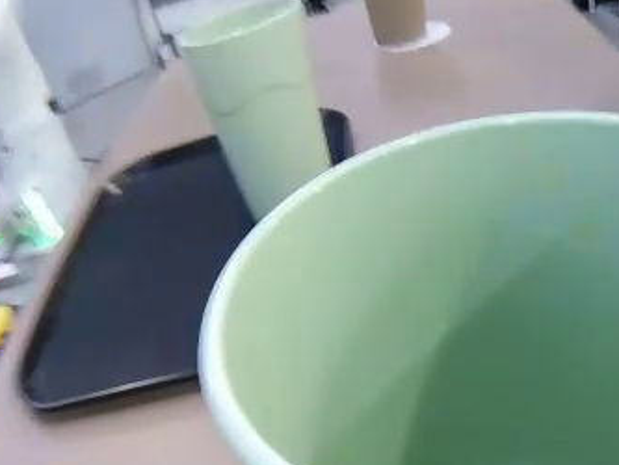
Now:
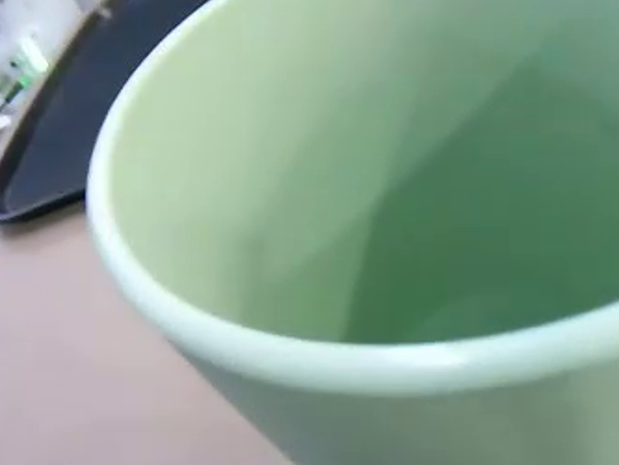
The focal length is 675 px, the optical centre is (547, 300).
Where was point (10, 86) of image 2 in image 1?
[13, 235]
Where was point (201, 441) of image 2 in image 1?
out of view
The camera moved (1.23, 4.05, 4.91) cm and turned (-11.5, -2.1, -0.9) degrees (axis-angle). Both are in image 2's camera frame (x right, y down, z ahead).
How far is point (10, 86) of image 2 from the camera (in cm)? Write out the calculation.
Match in image 1: (13, 235)
Lens distortion: too large to triangulate
Depth by eye ≈ 66.4 cm
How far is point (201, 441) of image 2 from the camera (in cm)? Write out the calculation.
Match in image 1: out of view, so can't triangulate
Depth by eye ≈ 22.4 cm
